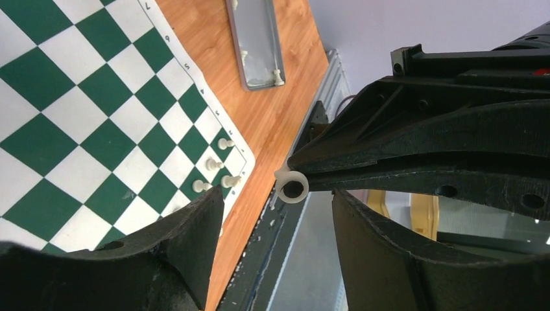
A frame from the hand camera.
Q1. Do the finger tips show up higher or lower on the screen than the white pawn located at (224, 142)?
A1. Lower

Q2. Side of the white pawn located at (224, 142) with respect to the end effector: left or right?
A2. Left

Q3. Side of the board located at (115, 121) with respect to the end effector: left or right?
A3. Left

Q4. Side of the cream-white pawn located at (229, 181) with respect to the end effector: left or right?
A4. Left

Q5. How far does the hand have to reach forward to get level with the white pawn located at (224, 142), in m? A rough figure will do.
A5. ~0.19 m

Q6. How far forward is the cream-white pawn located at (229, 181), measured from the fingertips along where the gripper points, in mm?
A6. ~143 mm

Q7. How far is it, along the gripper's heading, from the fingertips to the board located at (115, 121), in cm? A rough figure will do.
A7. ~12 cm

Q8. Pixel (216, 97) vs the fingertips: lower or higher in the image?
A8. Higher

